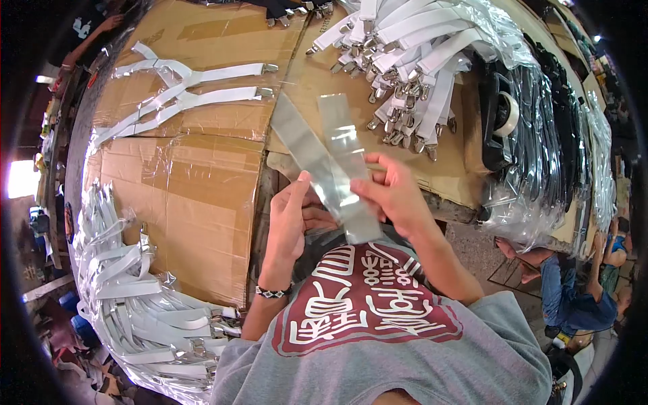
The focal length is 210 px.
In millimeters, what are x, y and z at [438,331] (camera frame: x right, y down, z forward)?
(143, 162, 208)

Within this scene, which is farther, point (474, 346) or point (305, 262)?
point (305, 262)

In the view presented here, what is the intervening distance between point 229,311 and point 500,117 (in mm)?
641

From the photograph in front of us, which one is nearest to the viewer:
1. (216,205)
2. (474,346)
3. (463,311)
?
(474,346)

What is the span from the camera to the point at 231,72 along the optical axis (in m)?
0.304

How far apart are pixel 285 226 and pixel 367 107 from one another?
24.3cm

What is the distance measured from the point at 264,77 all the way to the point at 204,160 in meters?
0.186

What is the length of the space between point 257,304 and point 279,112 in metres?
0.324

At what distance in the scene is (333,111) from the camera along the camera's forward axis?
32.5 cm

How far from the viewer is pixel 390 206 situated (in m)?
0.260

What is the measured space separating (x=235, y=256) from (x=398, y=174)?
0.997 ft

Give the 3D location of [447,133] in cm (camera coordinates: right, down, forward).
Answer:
(23.3, -14.8, 34.4)

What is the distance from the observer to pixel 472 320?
0.200 meters

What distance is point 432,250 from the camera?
264 mm

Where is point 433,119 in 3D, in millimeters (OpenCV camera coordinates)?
(179, -152, 301)

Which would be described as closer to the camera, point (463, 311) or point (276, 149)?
point (463, 311)

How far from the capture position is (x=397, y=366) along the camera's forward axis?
6.28 inches

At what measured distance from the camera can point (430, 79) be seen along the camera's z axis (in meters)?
0.261

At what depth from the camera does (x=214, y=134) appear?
0.320 m

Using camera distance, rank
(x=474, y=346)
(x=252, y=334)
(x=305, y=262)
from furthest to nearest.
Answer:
(x=305, y=262) → (x=252, y=334) → (x=474, y=346)

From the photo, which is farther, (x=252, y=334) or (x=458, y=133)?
(x=458, y=133)

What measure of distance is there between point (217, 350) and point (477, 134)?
678mm

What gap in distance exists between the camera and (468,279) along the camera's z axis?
281 millimetres
